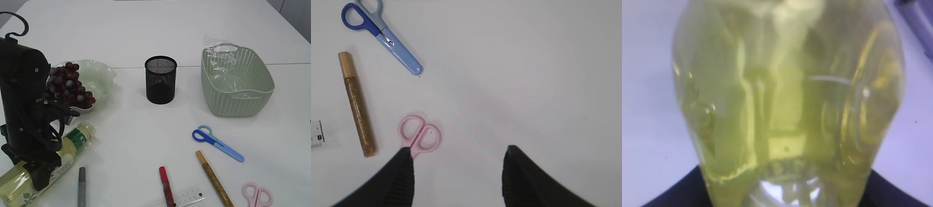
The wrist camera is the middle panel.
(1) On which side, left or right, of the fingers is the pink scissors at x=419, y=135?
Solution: left
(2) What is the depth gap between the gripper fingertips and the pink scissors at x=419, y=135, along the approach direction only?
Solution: about 16.0cm
